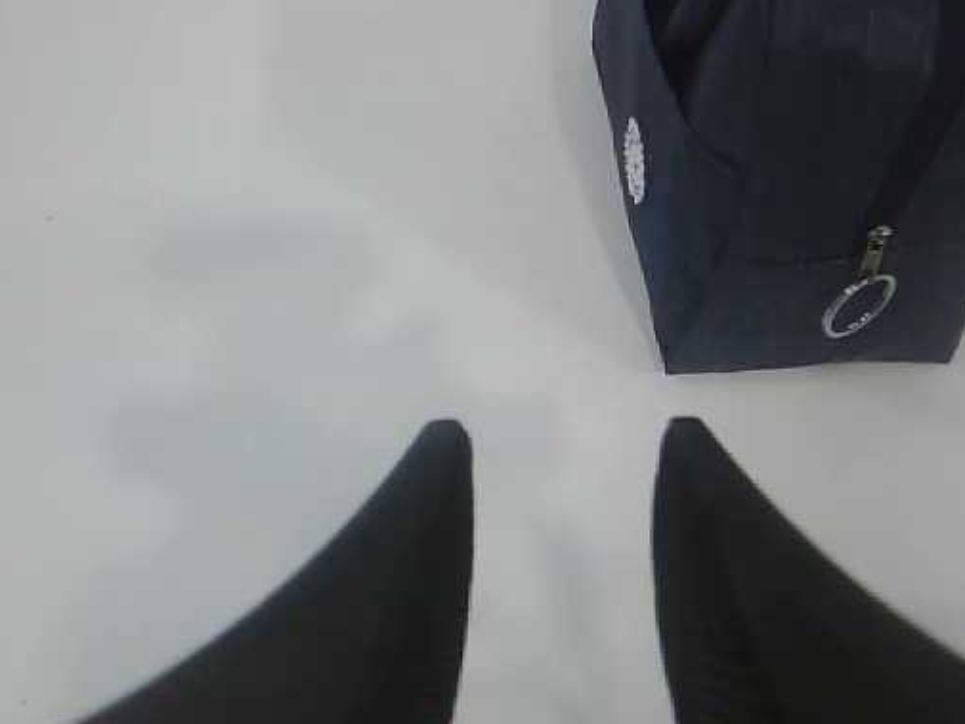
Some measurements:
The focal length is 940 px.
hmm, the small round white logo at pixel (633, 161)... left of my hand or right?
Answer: right
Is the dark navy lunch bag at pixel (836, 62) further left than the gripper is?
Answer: no
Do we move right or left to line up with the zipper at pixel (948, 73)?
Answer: right
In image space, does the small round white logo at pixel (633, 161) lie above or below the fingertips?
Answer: above
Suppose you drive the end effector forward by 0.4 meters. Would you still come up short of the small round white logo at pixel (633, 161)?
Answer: no
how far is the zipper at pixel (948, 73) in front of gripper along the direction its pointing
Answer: 17 centimeters
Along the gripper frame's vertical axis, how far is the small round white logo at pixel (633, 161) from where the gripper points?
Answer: 3 centimeters down
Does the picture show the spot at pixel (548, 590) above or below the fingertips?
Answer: below
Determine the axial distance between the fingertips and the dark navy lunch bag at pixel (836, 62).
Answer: 17 centimeters
